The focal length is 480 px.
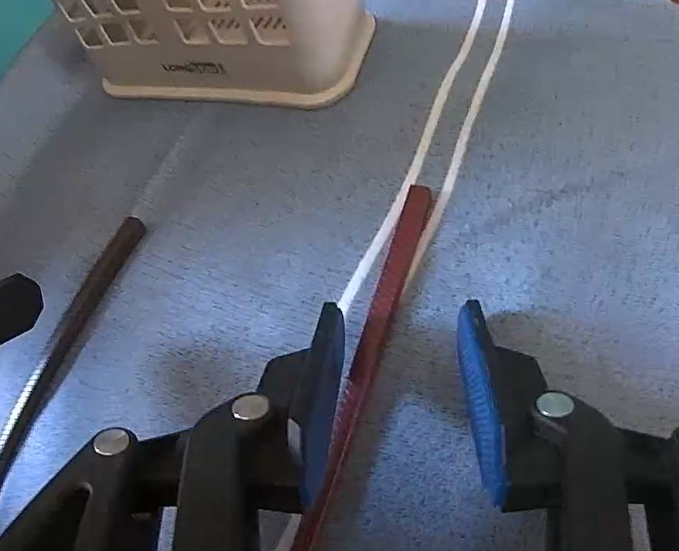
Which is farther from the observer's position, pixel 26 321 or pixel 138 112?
pixel 138 112

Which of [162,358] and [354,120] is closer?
[162,358]

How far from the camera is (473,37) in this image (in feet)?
0.576

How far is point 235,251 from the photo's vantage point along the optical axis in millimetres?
158

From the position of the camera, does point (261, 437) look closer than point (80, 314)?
Yes

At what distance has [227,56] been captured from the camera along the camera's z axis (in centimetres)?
16.7

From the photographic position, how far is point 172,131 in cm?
18.7

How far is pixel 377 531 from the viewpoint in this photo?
0.116 m

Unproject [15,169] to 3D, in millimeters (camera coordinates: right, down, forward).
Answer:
(-165, -44, 194)

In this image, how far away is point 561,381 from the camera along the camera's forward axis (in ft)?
0.395

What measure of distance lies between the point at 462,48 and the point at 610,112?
0.069m

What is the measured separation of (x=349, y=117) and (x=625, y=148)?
101 mm

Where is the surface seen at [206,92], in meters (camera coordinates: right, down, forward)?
(-0.059, -0.076, 0.188)

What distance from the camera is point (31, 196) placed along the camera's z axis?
0.187 meters

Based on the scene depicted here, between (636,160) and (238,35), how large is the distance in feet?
0.482

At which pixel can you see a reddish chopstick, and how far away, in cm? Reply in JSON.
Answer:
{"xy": [381, 314], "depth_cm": 13.9}

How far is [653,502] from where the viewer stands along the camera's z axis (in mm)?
65

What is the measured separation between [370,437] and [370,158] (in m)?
0.093
